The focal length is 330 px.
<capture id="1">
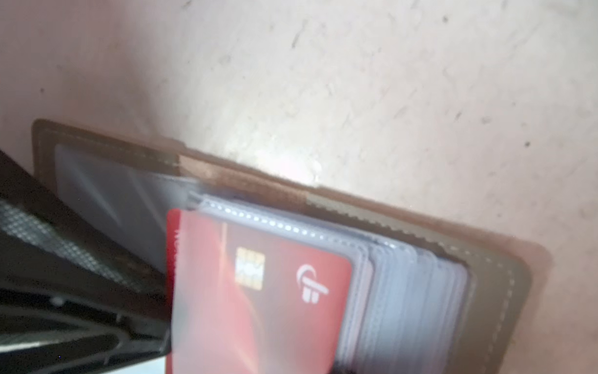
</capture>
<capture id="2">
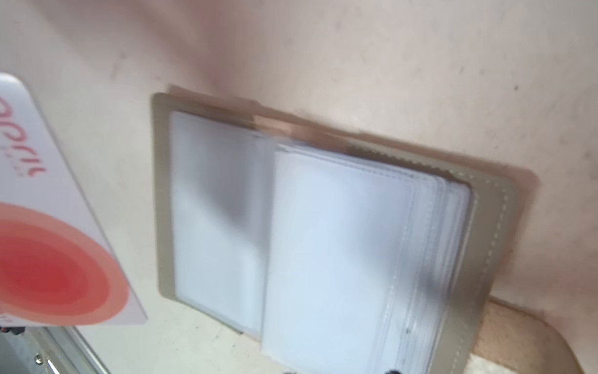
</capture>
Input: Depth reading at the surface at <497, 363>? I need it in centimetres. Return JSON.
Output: {"value_cm": 10.6}
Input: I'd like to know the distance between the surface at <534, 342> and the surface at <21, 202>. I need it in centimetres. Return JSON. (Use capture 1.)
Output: {"value_cm": 13.6}
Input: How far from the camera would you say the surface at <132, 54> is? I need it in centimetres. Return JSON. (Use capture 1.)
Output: {"value_cm": 10.7}
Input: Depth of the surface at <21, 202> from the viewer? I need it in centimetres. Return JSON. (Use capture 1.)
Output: {"value_cm": 9.6}
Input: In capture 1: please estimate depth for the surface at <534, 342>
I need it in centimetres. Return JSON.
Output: {"value_cm": 7.3}
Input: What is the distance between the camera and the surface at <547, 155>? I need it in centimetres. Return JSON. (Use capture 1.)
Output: {"value_cm": 6.5}
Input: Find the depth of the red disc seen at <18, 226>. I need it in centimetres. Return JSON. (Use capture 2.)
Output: {"value_cm": 10.8}
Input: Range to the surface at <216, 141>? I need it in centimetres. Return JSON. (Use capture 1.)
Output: {"value_cm": 10.1}
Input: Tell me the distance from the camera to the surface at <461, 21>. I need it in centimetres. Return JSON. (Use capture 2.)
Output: {"value_cm": 9.1}
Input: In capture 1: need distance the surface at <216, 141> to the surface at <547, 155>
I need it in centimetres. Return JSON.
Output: {"value_cm": 8.5}
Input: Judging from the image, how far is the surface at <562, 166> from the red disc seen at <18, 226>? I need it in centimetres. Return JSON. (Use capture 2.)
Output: {"value_cm": 15.9}
